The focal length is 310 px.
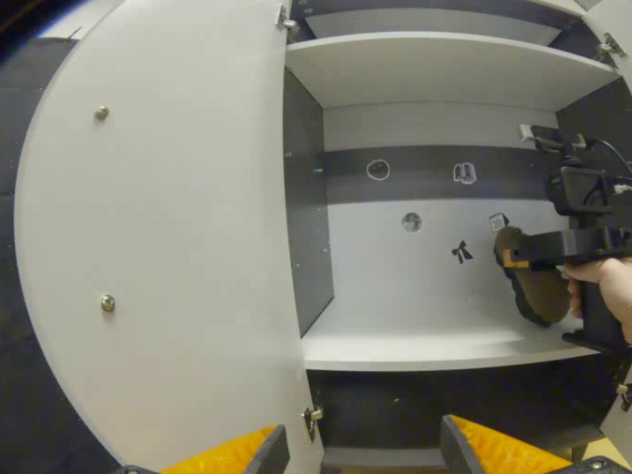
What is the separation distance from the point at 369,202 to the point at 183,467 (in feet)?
1.608

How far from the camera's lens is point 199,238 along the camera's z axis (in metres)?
0.189

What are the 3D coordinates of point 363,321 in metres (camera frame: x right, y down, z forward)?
(0.070, 0.143, 0.425)

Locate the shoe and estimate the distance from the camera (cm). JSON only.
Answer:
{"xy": [539, 296], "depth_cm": 27.9}

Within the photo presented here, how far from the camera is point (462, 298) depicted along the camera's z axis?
47.5 centimetres

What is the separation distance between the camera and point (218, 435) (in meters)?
0.162

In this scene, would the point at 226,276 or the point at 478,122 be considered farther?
the point at 478,122

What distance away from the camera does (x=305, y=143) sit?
433 mm

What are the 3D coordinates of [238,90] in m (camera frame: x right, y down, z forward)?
(-0.072, -0.149, 0.231)

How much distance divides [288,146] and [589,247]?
13.91 inches

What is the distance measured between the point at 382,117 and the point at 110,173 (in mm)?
476

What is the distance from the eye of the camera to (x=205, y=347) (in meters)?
0.178

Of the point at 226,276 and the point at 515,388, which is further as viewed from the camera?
the point at 515,388

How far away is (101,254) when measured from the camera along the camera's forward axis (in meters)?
0.114

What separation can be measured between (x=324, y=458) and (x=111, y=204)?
1.580 ft

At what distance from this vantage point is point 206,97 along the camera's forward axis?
190 mm

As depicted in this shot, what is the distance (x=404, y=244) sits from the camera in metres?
0.499
